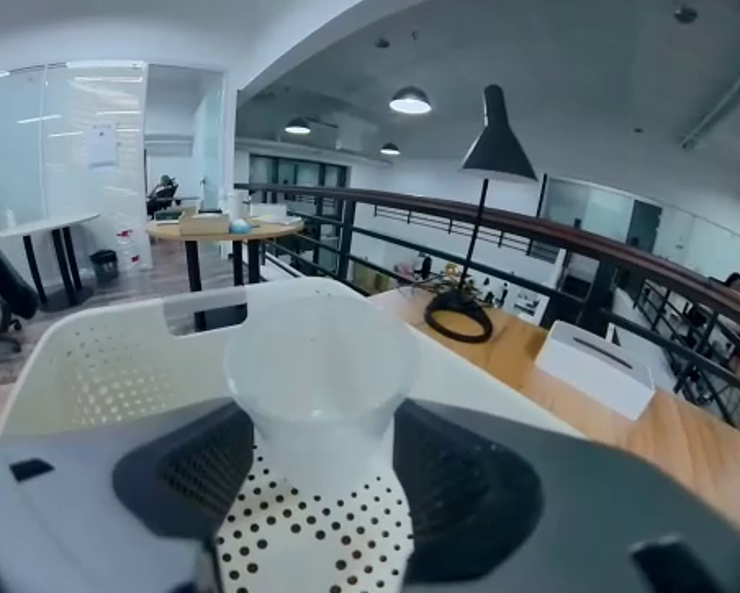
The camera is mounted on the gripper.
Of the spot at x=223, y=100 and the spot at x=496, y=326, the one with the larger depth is the spot at x=223, y=100.
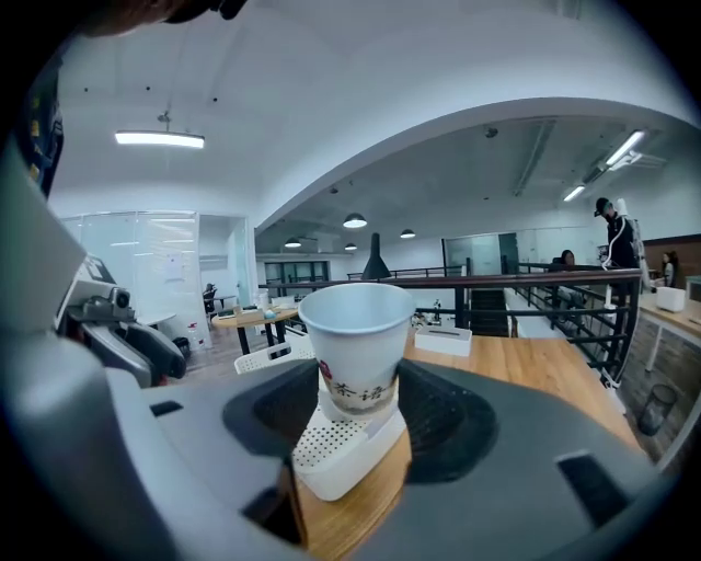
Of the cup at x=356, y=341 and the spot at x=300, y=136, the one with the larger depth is the spot at x=300, y=136.
